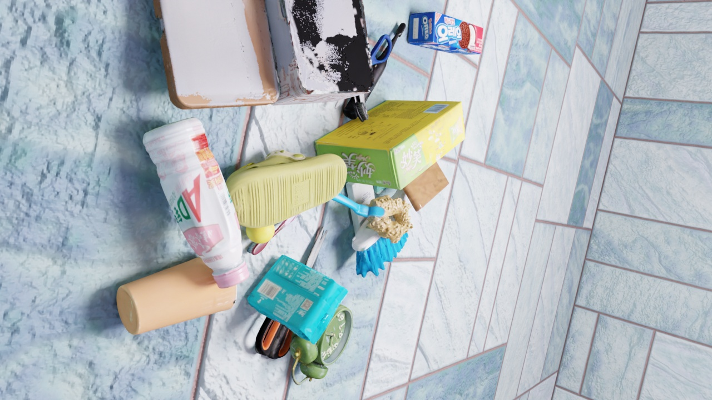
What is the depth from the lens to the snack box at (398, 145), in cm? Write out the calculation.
Edge pixels: (347, 171), (461, 106)
Actual size parallel to the image plane ≈ 21.6 cm
Apparent size = √((461 − 347)² + (171 − 106)²) = 131 px
Focal length ≈ 510 px
Distance from the camera = focal length × actual size ÷ apparent size = 510 × 21.6 ÷ 131 = 84.1 cm
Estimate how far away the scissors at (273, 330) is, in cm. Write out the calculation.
Edge pixels: (319, 230), (277, 358)
Actual size parallel to the image plane ≈ 22.3 cm
Apparent size = √((319 − 277)² + (358 − 230)²) = 135 px
Distance from the camera = focal length × actual size ÷ apparent size = 510 × 22.3 ÷ 135 = 84.2 cm
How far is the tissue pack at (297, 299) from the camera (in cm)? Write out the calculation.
Edge pixels: (264, 275), (332, 318)
Actual size parallel to the image plane ≈ 11.8 cm
Apparent size = √((332 − 264)² + (318 − 275)²) = 80 px
Distance from the camera = focal length × actual size ÷ apparent size = 510 × 11.8 ÷ 80 = 75.2 cm
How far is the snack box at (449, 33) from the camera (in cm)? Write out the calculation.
Edge pixels: (409, 26), (483, 40)
Actual size parallel to the image plane ≈ 14.8 cm
Apparent size = √((483 − 409)² + (40 − 26)²) = 75 px
Distance from the camera = focal length × actual size ÷ apparent size = 510 × 14.8 ÷ 75 = 100.6 cm
